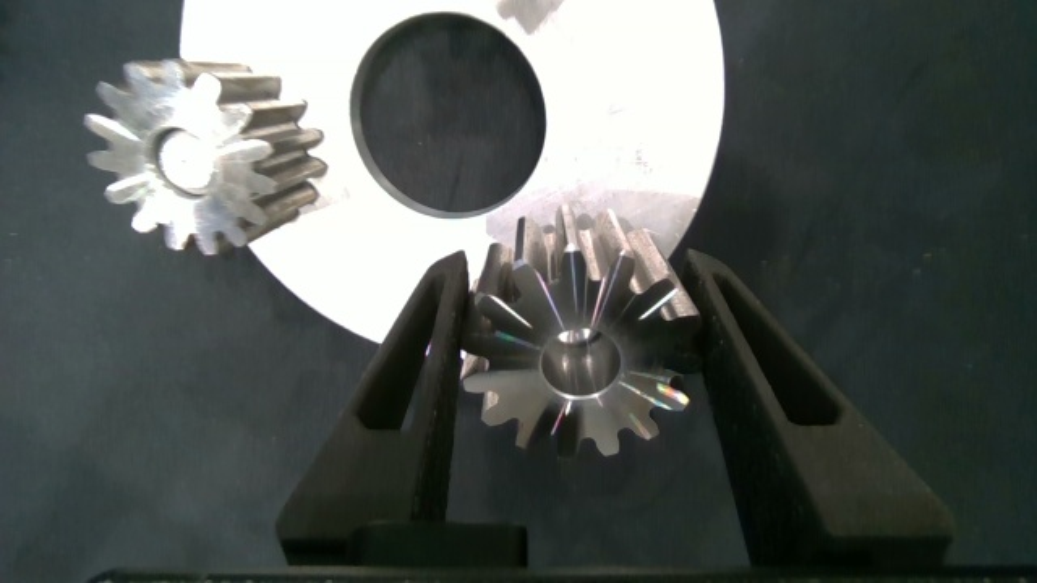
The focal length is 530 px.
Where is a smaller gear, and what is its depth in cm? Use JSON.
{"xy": [206, 156], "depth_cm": 11.3}
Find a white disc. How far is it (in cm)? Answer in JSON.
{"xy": [624, 57], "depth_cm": 12.6}
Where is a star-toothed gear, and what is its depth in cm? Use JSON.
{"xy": [585, 310], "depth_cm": 10.1}
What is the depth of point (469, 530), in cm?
6.2
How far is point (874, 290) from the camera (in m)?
0.15
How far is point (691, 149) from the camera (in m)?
0.13
